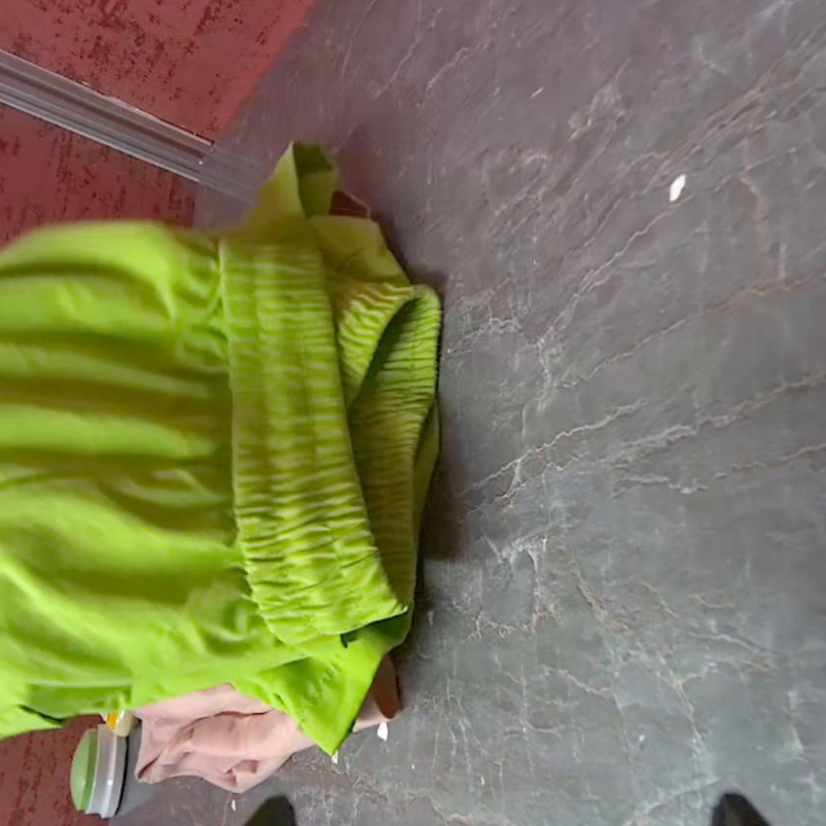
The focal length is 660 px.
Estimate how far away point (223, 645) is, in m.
0.242
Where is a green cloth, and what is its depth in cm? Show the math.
Pixel: (149, 414)
Endpoints: (79, 713), (92, 224)
Apparent span = √((92 - 79)² + (713 - 224)²) = 489 px
Real span ≈ 19.6 cm
Distance from the camera = focal length · real span / apparent span = 660 · 19.6 / 489 = 26.5 cm
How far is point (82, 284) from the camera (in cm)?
28.1
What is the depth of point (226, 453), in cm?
26.2
